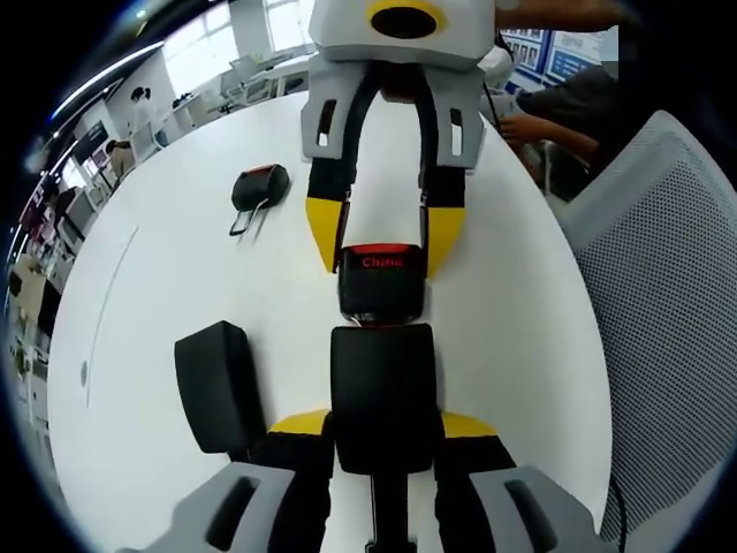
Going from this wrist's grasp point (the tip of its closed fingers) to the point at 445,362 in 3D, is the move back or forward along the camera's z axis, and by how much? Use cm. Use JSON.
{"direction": "forward", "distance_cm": 2.4}

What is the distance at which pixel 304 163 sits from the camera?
9.43 inches

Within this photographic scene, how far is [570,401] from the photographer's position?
0.119 meters

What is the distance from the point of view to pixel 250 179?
19.4cm

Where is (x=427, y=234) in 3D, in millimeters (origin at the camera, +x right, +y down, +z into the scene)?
(27, -35, 135)

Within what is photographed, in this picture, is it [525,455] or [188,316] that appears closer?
[525,455]

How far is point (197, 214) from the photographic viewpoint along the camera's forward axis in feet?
0.713

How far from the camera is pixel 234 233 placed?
187 millimetres

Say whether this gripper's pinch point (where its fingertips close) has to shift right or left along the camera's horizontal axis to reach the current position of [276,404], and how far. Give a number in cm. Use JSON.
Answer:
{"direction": "left", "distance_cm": 6.8}

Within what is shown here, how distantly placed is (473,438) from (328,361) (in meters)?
0.096

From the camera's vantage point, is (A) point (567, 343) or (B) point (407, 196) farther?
(B) point (407, 196)

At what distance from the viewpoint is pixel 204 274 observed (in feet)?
0.581

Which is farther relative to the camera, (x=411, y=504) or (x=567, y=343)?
(x=567, y=343)

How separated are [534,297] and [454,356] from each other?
79mm

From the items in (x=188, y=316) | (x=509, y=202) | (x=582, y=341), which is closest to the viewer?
(x=582, y=341)

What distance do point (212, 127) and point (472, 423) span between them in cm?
72.1

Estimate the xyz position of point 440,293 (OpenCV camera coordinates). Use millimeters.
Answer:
(40, -1, 160)

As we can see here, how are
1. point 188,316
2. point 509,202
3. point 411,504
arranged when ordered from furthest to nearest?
1. point 509,202
2. point 188,316
3. point 411,504

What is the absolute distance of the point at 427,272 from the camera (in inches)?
5.97

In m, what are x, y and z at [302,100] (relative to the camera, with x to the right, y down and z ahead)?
(-0.165, -0.409, 0.373)

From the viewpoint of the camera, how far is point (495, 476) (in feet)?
0.163

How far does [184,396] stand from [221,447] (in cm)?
3.8

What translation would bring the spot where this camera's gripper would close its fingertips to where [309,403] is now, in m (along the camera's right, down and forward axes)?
(-0.046, 0.006, 0.016)

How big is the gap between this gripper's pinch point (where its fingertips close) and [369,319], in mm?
51

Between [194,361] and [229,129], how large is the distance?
1.619 ft

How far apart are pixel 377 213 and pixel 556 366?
0.596ft

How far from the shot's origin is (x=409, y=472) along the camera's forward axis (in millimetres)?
94
